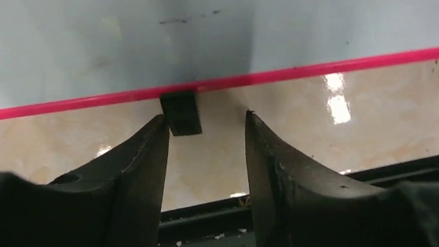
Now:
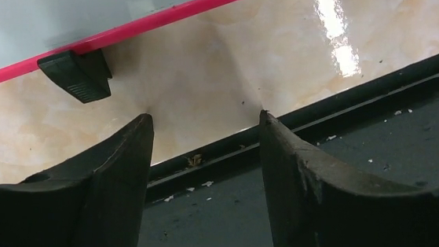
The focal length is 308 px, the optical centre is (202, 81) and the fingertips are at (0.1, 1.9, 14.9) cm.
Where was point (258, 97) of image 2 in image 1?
[327, 153]
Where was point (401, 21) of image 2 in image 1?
out of view
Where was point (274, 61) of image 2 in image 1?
[350, 123]
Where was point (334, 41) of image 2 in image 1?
[407, 114]
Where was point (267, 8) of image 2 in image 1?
[356, 77]
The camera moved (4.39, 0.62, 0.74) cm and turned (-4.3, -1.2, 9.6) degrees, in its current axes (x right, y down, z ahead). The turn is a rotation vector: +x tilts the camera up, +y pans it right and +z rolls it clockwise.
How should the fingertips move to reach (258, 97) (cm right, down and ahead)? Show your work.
Same point in image 1: (327, 153)
Lens distortion: small
Without the rotation = (327, 153) rotated by (4.3, 1.2, -9.6) degrees = (341, 107)
Shift in x = 341 - 258 = 83 px
Pixels from centre = 341 - 202 = 139 px
Depth = (focal length × move right - pixels from centre × move ahead) / shift = (308 × 4.39 - 139 × 0.74) / 83 = (1352.12 - 102.86) / 83 = 1249.26 / 83 = 15.1 cm
Right of the camera = (x - centre x) × depth / focal length = (258 - 202) × 15.1 / 308 = 2.7 cm
Down from the camera = (y - centre y) × depth / focal length = (97 - 81) × 15.1 / 308 = 0.8 cm
Offset = (right, down, depth) - fingertips = (2.7, 0.8, 15.1) - (0.1, 1.9, 14.9) = (2.6, -1.1, 0.2) cm
Between the fingers? maybe
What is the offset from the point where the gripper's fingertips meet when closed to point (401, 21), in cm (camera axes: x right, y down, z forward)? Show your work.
Same point in image 1: out of view, so can't triangulate
Depth by eye ≈ 13.5 cm
Right of the camera = (x - centre x) × depth / focal length = (401 - 202) × 13.5 / 308 = 8.7 cm
Down from the camera = (y - centre y) × depth / focal length = (21 - 81) × 13.5 / 308 = -2.6 cm
Offset = (right, down, depth) - fingertips = (8.7, -2.6, 13.5) - (0.1, 1.9, 14.9) = (8.6, -4.5, -1.4) cm
Between the fingers? no
